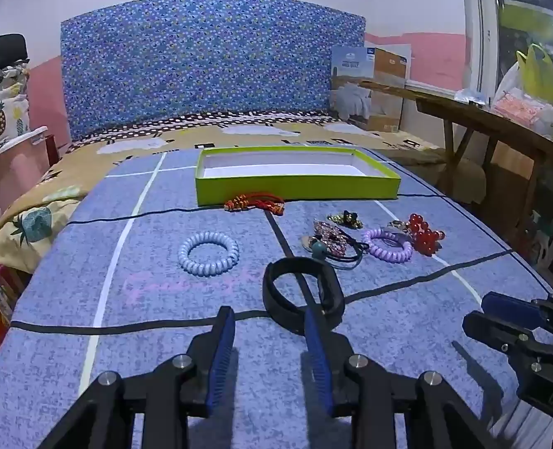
Between the spot at column 287, row 136 and the spot at column 321, row 426, which is at greater depth?
the spot at column 287, row 136
What depth would a depth sensor at the camera report for the spot at column 378, row 366?
around 0.069 m
Kindly provide the distance between the spot at column 287, row 136 and the spot at column 450, row 274.
around 0.911 m
